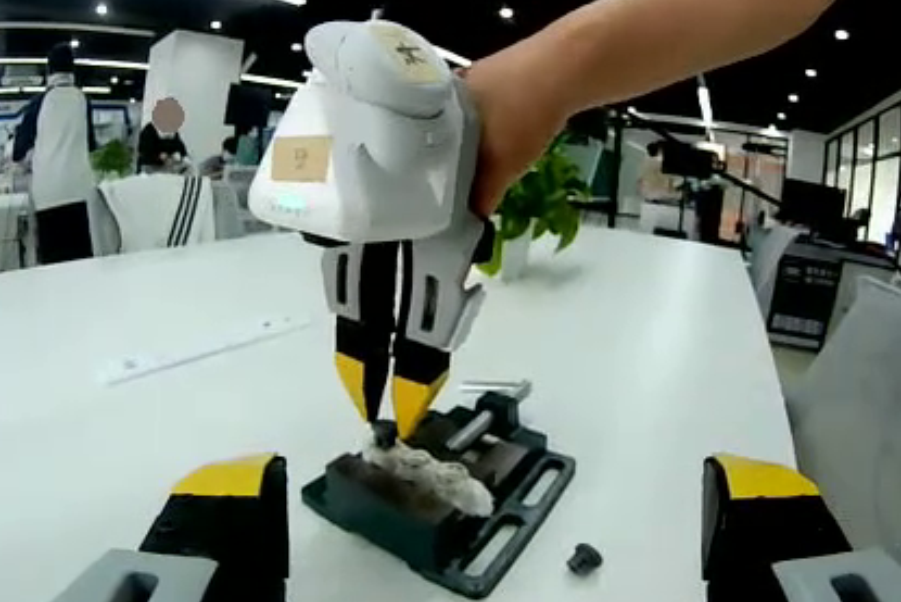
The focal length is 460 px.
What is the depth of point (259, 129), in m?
3.775
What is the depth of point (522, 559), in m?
0.233
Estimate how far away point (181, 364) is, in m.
0.413
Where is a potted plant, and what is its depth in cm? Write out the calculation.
Pixel: (537, 207)
Edges: (487, 272), (579, 174)
Apparent size = √((579 - 487)² + (272 - 174)²) = 134 px
Real size ≈ 26.6 cm
Depth = focal length × real size / apparent size = 460 × 26.6 / 134 = 91.3 cm
